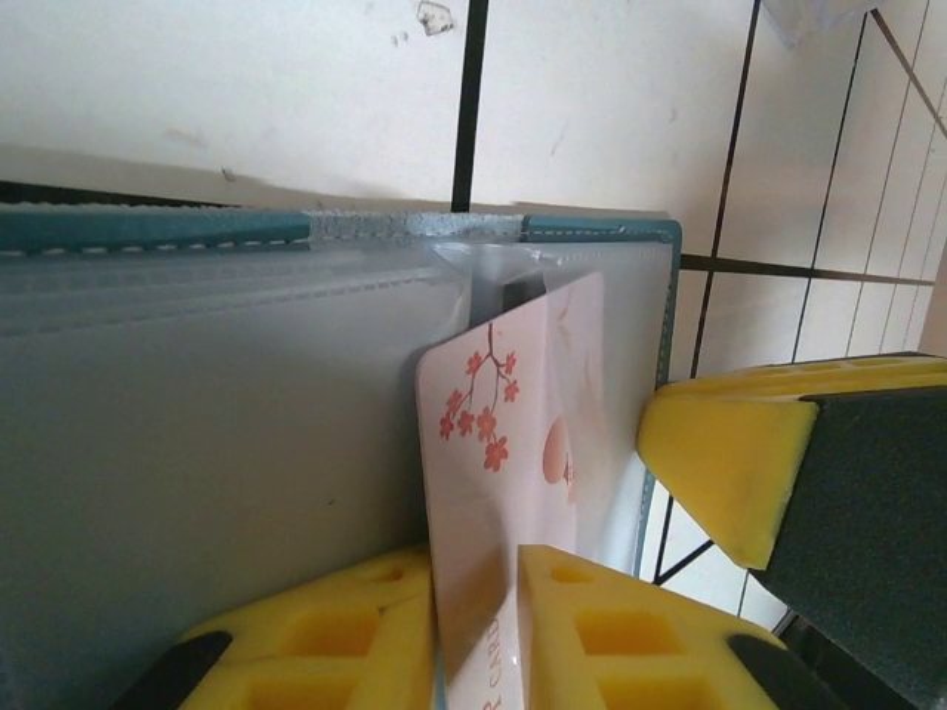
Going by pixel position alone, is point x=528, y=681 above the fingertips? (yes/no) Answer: No.
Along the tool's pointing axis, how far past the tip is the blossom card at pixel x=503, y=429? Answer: 6 millimeters or so.
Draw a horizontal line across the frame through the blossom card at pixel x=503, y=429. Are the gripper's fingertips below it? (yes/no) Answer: Yes.
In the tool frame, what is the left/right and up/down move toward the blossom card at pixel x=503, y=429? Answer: Shift 4 millimeters right and 23 millimeters up.
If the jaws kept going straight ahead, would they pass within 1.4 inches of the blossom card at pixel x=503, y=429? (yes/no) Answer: yes
